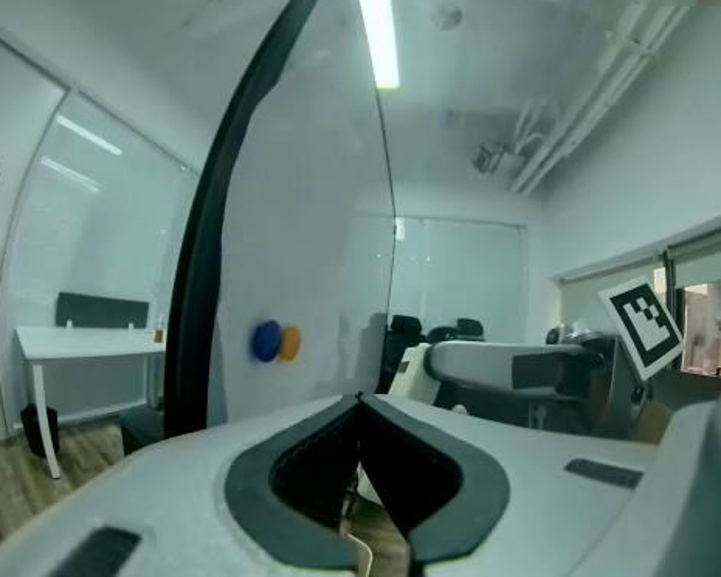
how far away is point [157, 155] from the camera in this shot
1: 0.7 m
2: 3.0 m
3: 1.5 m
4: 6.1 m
3
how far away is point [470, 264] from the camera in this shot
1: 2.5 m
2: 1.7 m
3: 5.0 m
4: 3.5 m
1
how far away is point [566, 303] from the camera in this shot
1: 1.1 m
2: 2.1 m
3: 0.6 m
2
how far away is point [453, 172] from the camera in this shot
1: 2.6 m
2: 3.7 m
1
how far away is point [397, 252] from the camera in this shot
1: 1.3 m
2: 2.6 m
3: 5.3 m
2
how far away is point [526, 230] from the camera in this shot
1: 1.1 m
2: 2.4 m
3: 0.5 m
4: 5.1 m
2
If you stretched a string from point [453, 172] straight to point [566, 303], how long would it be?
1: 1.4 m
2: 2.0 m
2
